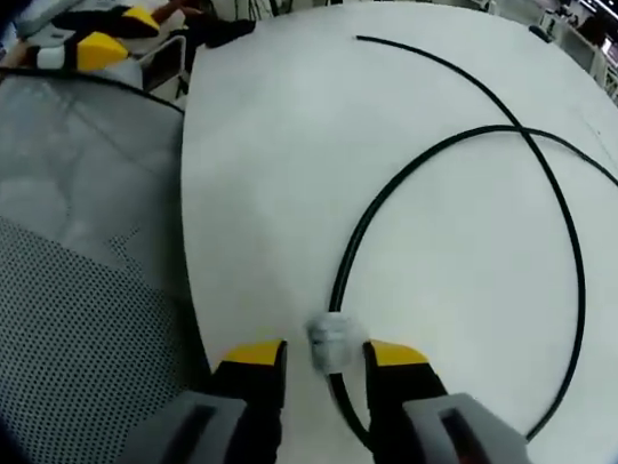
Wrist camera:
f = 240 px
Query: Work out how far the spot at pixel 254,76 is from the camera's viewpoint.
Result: 24.4 centimeters.
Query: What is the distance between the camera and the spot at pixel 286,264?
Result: 14.5 centimeters.
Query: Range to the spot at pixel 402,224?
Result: 14.1 centimeters.
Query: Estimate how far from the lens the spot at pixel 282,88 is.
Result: 21.9 centimeters.
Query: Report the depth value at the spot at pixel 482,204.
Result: 13.6 centimeters.
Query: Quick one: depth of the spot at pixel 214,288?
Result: 14.7 centimeters.
